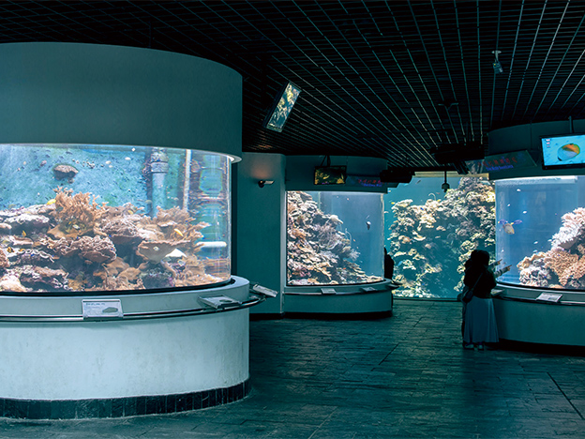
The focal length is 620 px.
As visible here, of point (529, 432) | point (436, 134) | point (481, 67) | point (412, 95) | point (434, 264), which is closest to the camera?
point (529, 432)

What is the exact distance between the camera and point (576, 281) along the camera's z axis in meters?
9.11

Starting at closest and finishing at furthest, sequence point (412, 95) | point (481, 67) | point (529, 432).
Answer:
point (529, 432), point (481, 67), point (412, 95)

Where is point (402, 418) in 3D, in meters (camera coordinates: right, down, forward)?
(0.97, 1.76, 5.46)

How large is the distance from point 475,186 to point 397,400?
1300 inches

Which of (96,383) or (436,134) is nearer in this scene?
(96,383)

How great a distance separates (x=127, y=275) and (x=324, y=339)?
5.51m

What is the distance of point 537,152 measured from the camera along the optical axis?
9465mm

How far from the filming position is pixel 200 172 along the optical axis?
590cm

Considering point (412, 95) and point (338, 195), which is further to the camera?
point (338, 195)

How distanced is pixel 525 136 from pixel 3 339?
7886 mm

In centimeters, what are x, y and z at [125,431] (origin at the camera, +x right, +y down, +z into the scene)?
(-135, 170, 496)

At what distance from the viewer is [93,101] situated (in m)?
5.42

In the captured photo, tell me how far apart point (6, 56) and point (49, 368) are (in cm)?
274

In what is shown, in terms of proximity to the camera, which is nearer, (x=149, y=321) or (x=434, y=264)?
(x=149, y=321)

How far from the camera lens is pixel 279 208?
1310 cm

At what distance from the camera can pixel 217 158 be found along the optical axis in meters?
6.14

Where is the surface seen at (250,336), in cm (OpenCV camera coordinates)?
(-71, 199, 1050)

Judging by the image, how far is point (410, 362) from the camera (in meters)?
8.25

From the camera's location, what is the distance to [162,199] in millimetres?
5532

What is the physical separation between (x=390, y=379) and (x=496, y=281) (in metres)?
3.62

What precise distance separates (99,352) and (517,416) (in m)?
3.79

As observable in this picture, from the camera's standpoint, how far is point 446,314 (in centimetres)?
1427
